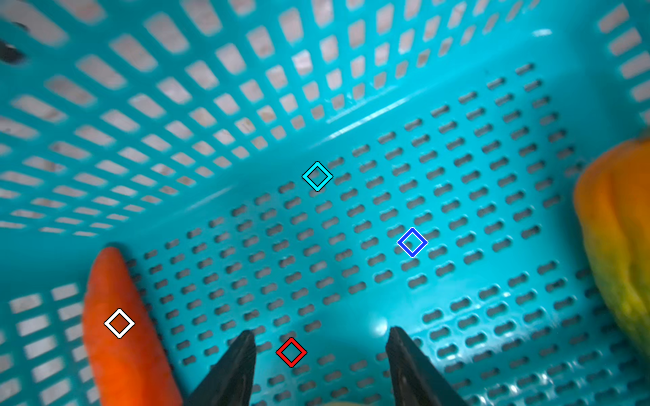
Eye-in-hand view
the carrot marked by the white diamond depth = 12 centimeters.
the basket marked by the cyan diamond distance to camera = 13 centimeters.
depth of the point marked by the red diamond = 13 centimeters.
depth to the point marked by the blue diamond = 12 centimeters.
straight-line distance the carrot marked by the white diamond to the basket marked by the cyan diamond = 12 centimeters.
